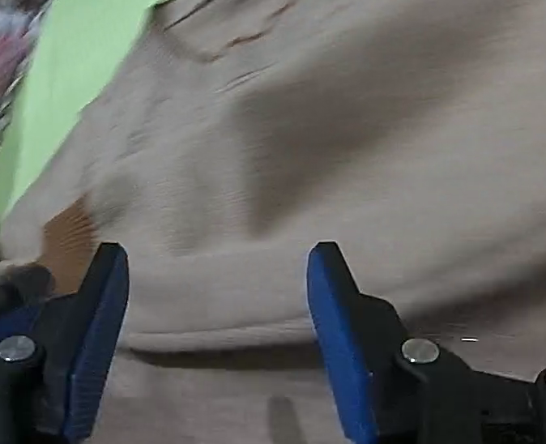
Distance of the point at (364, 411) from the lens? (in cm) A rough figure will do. 8 cm
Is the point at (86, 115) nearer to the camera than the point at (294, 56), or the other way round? The point at (294, 56)
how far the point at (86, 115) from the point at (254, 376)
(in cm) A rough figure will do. 29 cm
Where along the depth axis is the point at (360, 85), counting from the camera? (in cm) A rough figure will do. 21 cm
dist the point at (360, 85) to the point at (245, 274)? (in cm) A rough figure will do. 10 cm
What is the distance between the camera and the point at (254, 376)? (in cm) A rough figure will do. 20 cm
